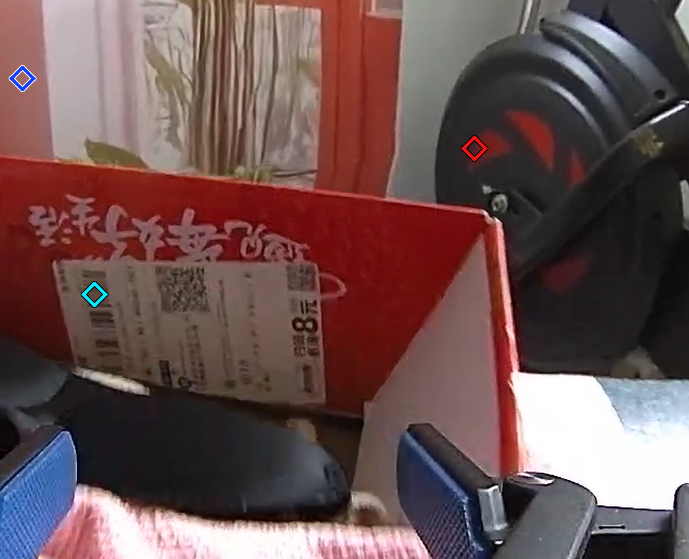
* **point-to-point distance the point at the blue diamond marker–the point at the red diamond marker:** 68.8 cm
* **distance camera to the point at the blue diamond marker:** 67.6 cm
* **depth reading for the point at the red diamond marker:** 115.5 cm
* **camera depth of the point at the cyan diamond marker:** 36.7 cm
